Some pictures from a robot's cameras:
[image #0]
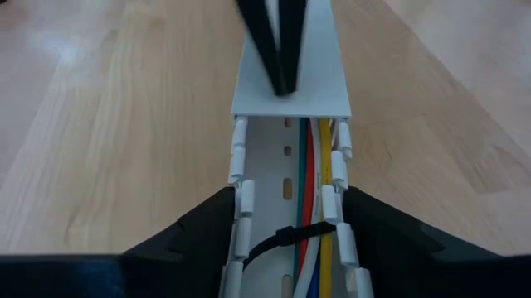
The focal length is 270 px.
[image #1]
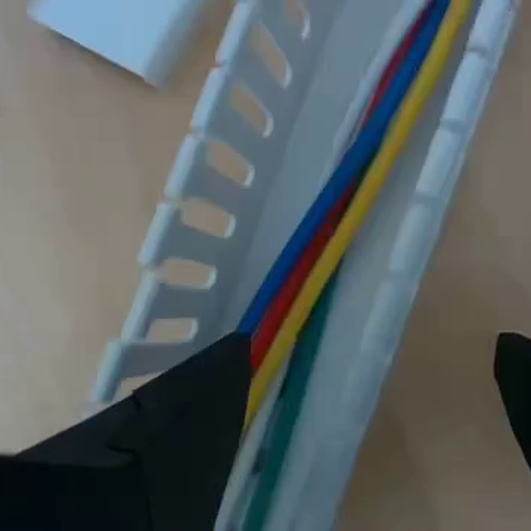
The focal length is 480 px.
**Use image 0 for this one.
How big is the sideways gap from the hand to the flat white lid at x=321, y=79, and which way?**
0.015 meters to the right or so.

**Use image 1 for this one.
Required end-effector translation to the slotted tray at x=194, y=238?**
Head 0.046 meters to the left, 0.022 meters up and 0.018 meters forward.

